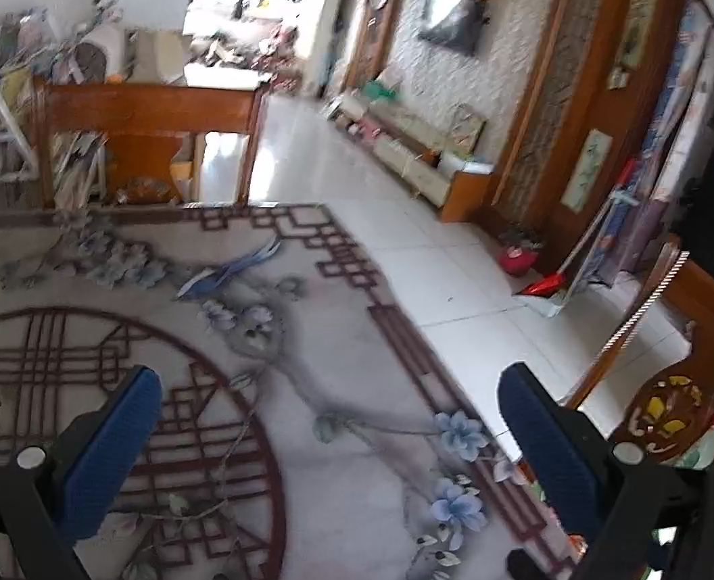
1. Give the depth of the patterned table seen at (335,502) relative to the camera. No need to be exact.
Roughly 0.3 m.
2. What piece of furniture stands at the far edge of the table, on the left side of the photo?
Chair
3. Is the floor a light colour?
Yes
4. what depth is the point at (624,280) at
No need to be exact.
It's about 2.7 m away.
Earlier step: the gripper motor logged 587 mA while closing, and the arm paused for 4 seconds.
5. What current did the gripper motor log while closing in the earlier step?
587 mA
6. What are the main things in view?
A table with a floral and bird design, wooden chairs, a long low cabinet, a red broom, a dustpan, curtains and two gripper fingers.
